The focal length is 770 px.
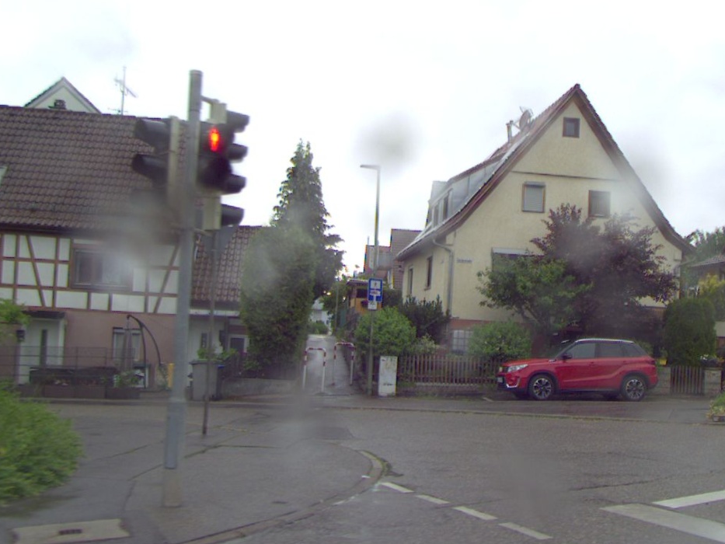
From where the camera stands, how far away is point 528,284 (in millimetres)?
22090

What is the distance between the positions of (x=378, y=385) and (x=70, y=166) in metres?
12.7

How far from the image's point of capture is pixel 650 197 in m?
26.0

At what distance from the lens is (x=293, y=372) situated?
21.9 meters

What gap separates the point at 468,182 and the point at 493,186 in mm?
2754

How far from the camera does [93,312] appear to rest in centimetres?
2408

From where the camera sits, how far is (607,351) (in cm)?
1984

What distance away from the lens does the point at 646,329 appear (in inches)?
1017

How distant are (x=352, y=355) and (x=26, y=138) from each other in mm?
13045

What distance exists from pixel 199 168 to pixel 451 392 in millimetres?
15351

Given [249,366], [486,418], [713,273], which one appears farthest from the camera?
[713,273]

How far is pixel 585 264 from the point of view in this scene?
22.3 m

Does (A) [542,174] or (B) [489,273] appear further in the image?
(A) [542,174]

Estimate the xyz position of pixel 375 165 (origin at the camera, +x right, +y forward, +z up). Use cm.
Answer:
(38, 2137, 282)

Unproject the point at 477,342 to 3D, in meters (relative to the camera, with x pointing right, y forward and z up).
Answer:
(3.32, 21.82, -1.94)

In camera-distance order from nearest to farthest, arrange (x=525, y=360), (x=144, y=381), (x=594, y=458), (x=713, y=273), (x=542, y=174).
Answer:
1. (x=594, y=458)
2. (x=525, y=360)
3. (x=144, y=381)
4. (x=542, y=174)
5. (x=713, y=273)

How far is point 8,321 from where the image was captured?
78.0 ft

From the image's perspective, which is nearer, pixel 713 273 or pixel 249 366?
pixel 249 366

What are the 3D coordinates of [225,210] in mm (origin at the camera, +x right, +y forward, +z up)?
(-1168, 6645, 498)

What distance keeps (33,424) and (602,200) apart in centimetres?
2198

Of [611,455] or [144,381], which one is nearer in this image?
[611,455]

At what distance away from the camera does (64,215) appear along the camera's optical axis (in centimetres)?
2408

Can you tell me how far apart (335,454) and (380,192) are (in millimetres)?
12928
